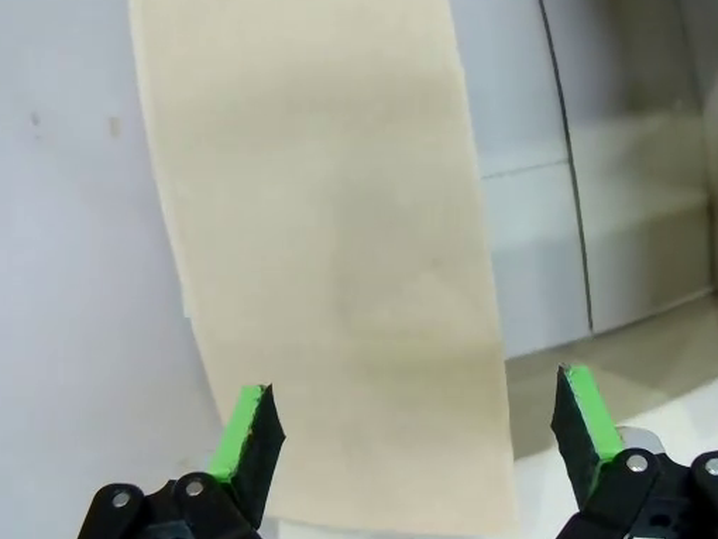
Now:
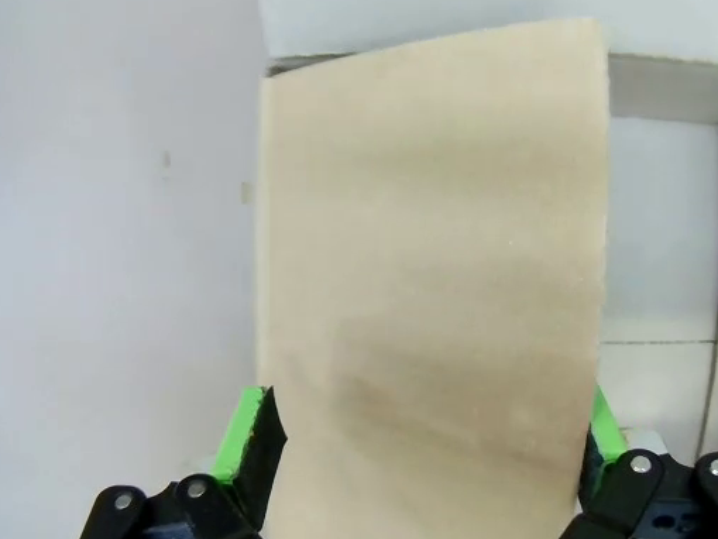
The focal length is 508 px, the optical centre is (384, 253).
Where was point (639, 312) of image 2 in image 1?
[496, 148]
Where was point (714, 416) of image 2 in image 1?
[589, 231]
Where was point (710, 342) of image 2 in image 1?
[565, 162]
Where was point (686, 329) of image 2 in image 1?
[542, 153]
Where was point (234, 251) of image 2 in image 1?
[118, 185]
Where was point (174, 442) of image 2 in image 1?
[107, 395]
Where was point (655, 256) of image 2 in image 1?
[497, 97]
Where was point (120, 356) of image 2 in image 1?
[33, 327]
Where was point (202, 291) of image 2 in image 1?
[96, 233]
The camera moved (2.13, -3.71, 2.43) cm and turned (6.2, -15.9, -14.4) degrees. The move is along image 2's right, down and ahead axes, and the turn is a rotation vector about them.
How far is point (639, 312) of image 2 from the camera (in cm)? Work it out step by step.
Same point in image 1: (496, 148)
Lens distortion: too large to triangulate
Depth by eye ≈ 26.2 cm
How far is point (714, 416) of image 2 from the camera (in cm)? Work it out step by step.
Same point in image 1: (589, 231)
Lens distortion: too large to triangulate
Depth by eye ≈ 25.5 cm
